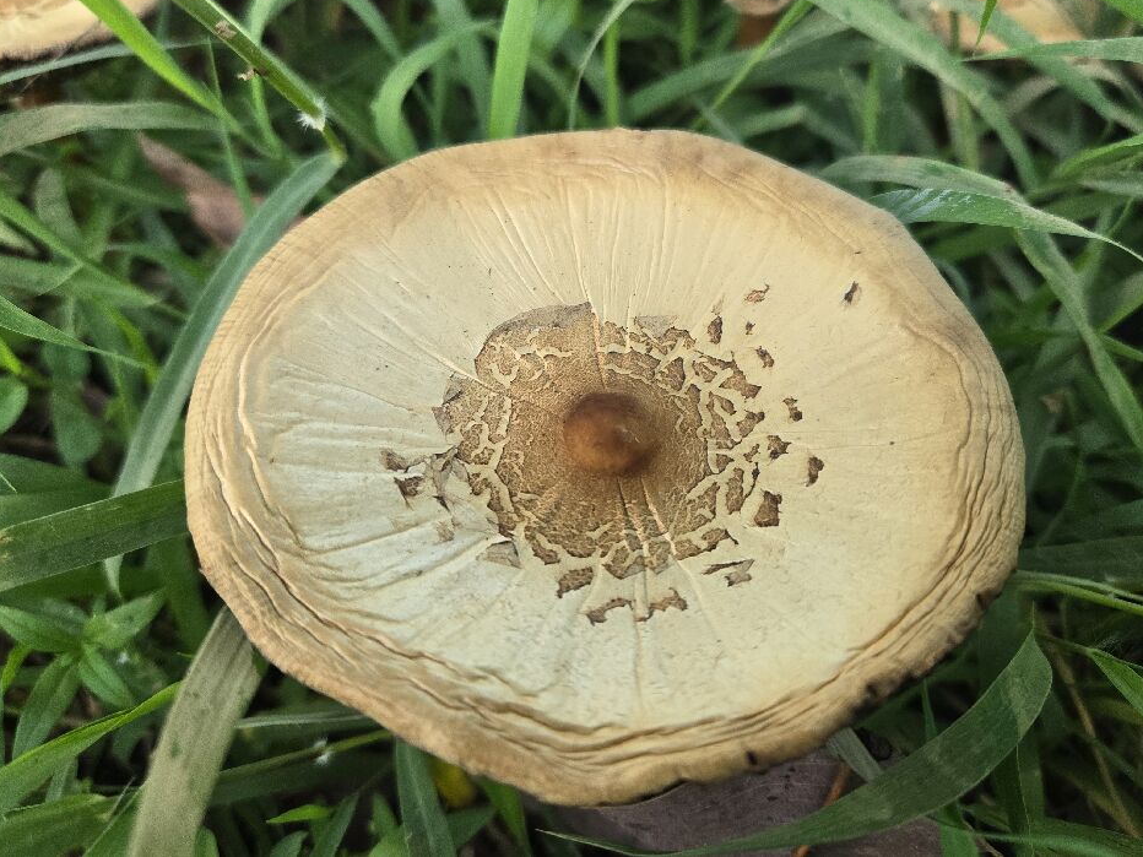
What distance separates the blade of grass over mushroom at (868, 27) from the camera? around 240 mm
